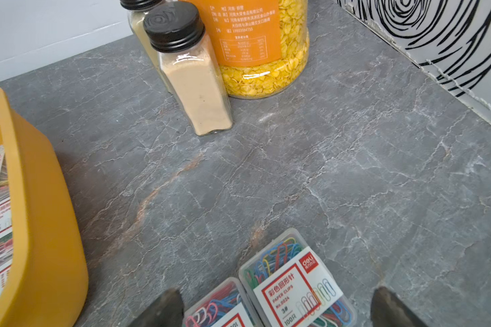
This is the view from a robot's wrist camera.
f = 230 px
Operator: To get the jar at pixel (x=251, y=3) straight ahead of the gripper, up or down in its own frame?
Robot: up
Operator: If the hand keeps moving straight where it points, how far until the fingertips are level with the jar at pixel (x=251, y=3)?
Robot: approx. 6 inches
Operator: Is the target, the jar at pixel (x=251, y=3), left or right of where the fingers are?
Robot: left
